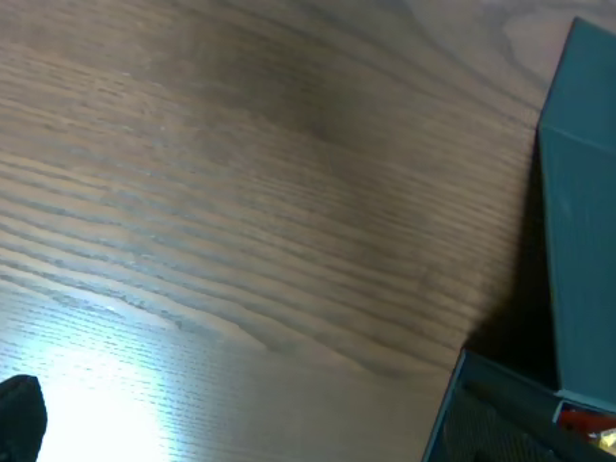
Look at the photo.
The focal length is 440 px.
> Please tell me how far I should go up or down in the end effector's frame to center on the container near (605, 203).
It's 3.3cm down.
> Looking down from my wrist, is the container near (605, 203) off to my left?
nope
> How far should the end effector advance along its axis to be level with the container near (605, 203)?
Estimated 20.8cm.
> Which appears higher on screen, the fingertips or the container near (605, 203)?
In the frame, the container near (605, 203) appears higher than the fingertips.
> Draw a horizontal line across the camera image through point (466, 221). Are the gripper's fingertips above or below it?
The gripper's fingertips appear below point (466, 221) in the camera image.
